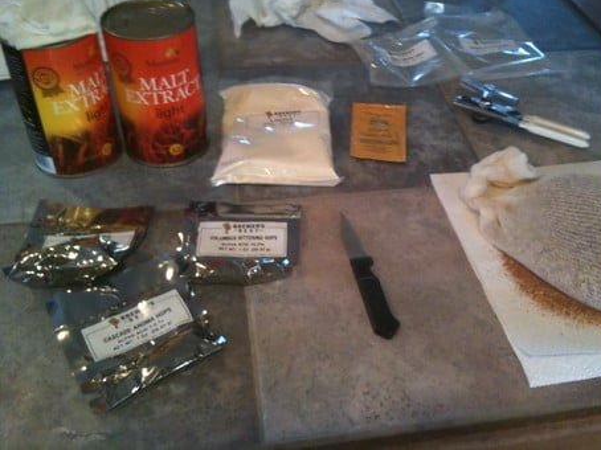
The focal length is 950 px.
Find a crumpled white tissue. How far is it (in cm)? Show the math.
Pixel: (309, 8)
Edges: (229, 3), (396, 19)
Size in the image = √((396 - 229)² + (19 - 3)²) = 168 px
Real size ≈ 22.0 cm
Distance from the camera = focal length · real size / size in the image = 950 · 22.0 / 168 = 124.4 cm
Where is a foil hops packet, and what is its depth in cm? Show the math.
Pixel: (131, 331)
Edges: (65, 352), (205, 309)
Size in the image = √((205 - 65)² + (352 - 309)²) = 146 px
Real size ≈ 12.9 cm
Distance from the camera = focal length · real size / size in the image = 950 · 12.9 / 146 = 83.9 cm
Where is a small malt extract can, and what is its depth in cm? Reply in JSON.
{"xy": [156, 80], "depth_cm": 90.8}
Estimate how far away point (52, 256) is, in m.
0.874
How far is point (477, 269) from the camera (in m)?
0.904
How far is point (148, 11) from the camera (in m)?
0.921
